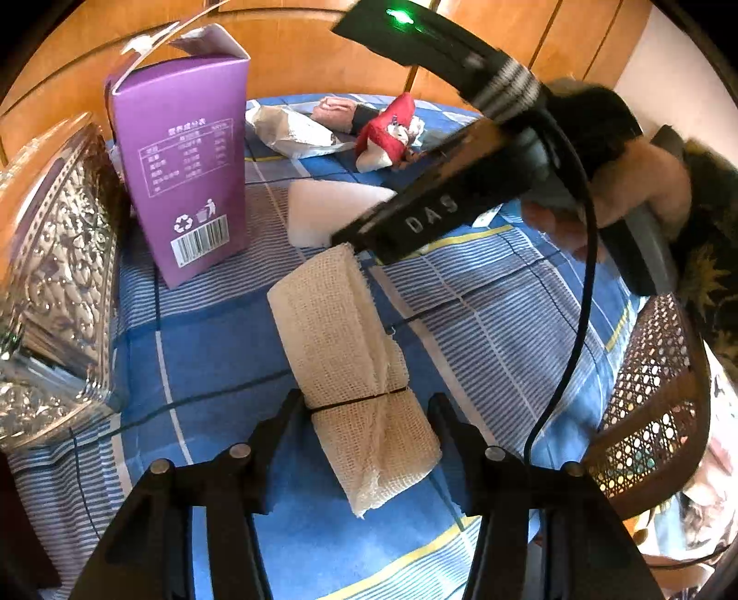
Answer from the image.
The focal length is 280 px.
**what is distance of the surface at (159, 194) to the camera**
9.0 cm

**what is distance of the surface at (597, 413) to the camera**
16.1 cm

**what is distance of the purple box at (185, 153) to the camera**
8.4 cm

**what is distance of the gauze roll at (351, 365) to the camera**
10.7 cm

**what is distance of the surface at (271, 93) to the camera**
33.6 cm

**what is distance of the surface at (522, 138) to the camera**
6.8 cm

